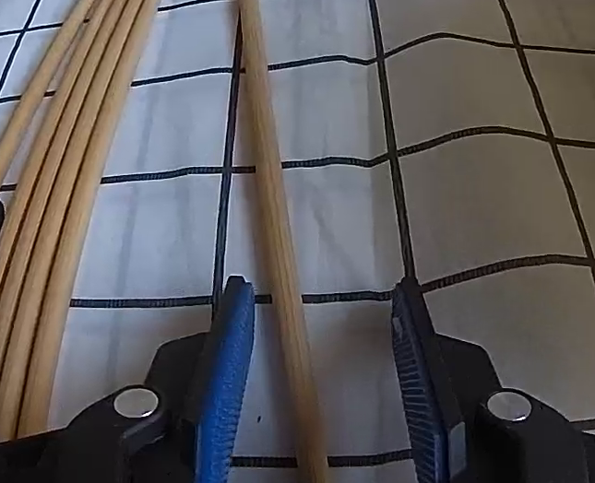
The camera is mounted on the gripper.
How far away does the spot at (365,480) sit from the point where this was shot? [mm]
Somewhere near 111 mm.
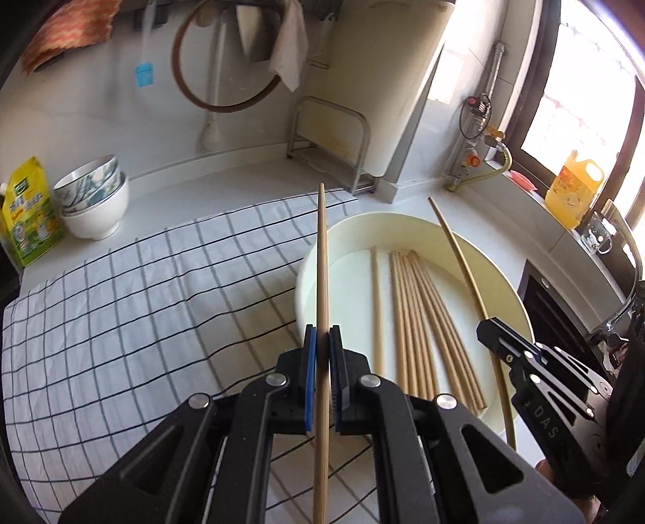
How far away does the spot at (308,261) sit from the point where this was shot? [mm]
Somewhere near 218 mm.
